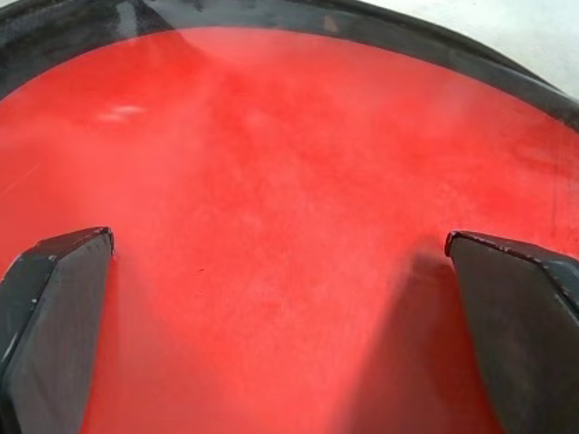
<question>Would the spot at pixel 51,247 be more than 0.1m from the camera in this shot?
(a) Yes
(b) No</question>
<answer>(b) No</answer>
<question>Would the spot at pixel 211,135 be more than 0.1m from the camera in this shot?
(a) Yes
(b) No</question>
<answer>(a) Yes</answer>
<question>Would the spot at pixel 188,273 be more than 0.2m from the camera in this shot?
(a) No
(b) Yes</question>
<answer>(a) No</answer>
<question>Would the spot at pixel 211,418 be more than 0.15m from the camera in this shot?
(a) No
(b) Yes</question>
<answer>(a) No</answer>
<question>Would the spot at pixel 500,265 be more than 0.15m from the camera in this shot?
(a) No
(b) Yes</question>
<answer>(a) No</answer>
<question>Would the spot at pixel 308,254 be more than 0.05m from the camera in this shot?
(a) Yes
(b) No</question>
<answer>(a) Yes</answer>
